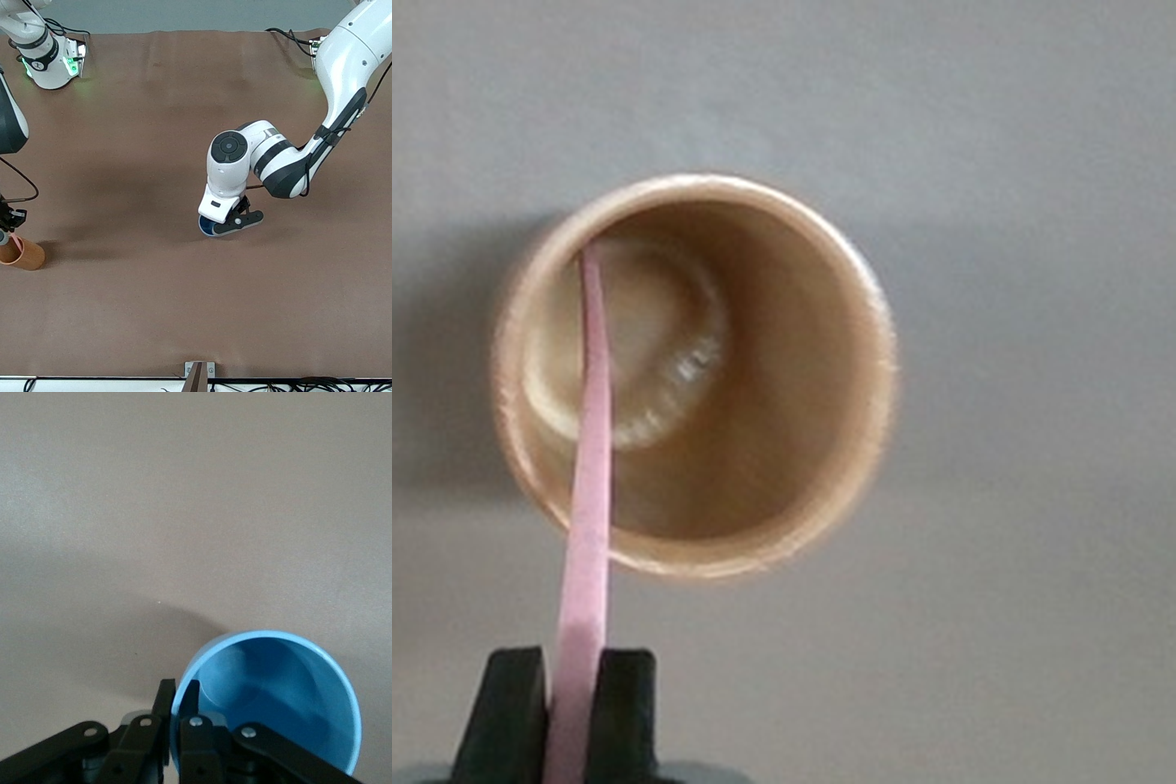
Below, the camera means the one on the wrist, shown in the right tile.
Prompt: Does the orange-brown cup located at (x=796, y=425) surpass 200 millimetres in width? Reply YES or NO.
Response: NO.

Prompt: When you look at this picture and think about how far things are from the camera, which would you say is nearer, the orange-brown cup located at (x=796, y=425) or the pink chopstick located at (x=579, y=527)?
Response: pink chopstick

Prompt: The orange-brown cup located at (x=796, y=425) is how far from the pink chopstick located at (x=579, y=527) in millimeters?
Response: 84

